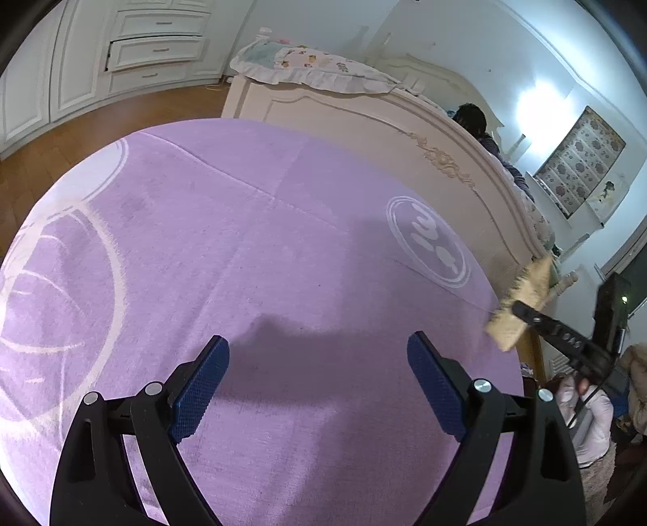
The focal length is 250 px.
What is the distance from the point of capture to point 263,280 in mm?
166

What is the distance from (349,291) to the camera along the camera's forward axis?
0.640 ft

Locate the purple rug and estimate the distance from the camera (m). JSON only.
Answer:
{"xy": [263, 227], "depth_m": 0.192}

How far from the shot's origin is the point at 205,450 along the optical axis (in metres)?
0.090

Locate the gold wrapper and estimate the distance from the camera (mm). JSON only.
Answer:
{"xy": [523, 297], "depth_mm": 206}

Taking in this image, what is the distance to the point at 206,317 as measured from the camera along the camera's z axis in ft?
0.438

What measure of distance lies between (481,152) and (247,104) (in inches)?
40.20

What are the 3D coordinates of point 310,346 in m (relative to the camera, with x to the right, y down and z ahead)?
(-0.005, 0.048, 0.153)

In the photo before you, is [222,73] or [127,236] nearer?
[127,236]

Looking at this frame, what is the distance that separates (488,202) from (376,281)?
0.937 metres

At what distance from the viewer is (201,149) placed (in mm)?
207

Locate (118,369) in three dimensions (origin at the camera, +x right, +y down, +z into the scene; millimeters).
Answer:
(-104, 51, 91)

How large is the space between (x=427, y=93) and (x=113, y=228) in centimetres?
306.7

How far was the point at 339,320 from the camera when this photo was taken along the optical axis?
17.4cm

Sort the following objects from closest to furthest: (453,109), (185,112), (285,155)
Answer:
(285,155) → (185,112) → (453,109)

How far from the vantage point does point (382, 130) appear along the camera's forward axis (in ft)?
2.737

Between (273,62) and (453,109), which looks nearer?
(273,62)

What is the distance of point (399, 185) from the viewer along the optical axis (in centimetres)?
36.2

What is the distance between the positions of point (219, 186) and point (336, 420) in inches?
7.84

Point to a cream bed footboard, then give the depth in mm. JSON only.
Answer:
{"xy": [384, 126], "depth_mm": 819}
